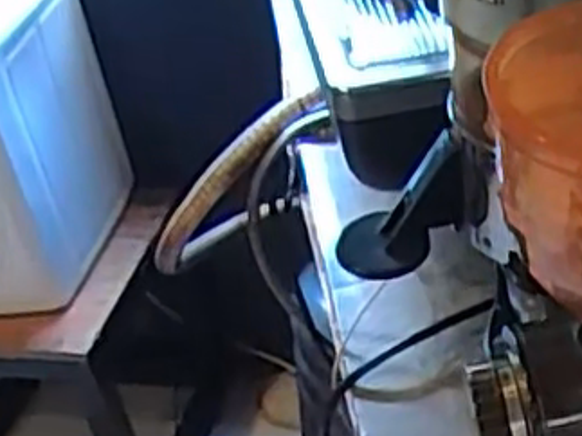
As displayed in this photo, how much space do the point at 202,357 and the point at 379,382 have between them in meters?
1.195

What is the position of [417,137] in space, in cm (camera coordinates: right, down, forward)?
(8.4, -5.4, 70.6)

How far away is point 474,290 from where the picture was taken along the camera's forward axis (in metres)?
0.764

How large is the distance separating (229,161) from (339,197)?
0.109 meters

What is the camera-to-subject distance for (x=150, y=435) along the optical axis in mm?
1901

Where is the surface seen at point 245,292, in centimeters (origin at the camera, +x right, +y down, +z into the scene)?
(-6.4, 11.4, 167.9)

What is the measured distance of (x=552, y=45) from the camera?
40.2 cm

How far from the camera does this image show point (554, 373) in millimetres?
447

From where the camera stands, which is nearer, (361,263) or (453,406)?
(361,263)

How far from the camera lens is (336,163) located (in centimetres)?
95.6

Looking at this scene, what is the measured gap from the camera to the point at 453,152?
56.2 cm

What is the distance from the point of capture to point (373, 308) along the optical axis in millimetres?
797

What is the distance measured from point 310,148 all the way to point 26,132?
55.6cm

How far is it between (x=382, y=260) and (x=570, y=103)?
0.192 metres

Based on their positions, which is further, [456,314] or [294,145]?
[294,145]

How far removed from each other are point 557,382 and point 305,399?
115.6 centimetres

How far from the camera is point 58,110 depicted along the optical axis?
4.829ft

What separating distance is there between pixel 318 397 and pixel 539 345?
44.19 inches

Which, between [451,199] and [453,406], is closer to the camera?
[451,199]

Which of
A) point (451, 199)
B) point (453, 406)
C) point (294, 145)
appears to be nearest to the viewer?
point (451, 199)

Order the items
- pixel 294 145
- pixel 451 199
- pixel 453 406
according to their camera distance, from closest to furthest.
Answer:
1. pixel 451 199
2. pixel 453 406
3. pixel 294 145

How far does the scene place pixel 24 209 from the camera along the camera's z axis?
56.00 inches

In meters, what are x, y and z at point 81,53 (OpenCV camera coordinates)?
(-0.278, -0.227, 1.514)
